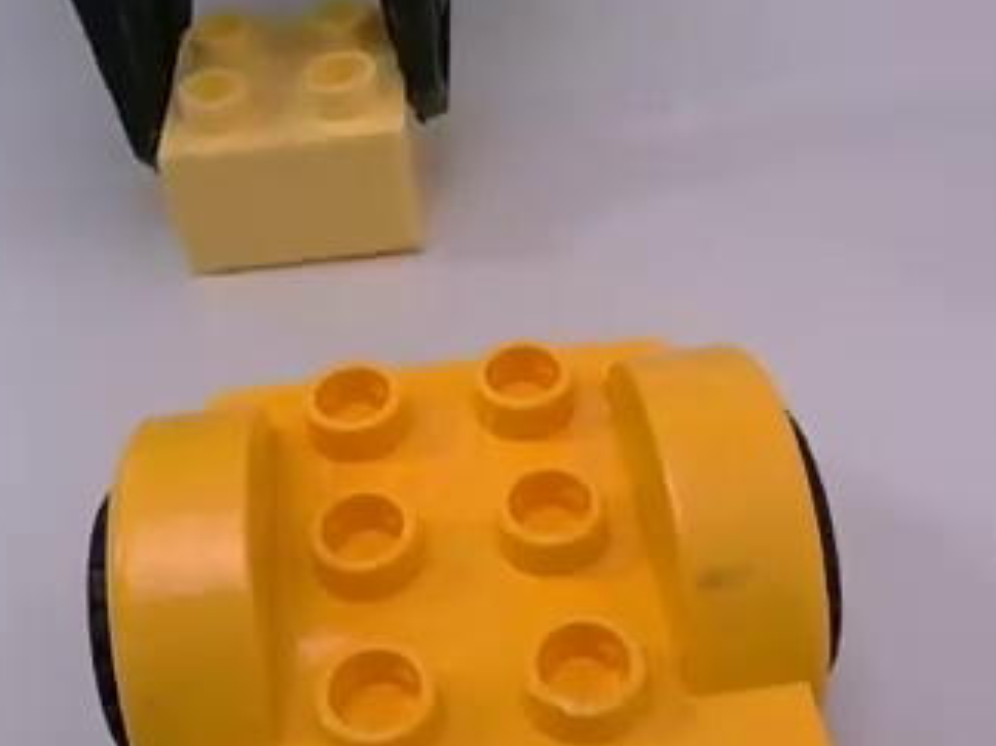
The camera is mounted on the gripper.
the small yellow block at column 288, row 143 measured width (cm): 3.2
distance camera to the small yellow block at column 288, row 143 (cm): 15.3
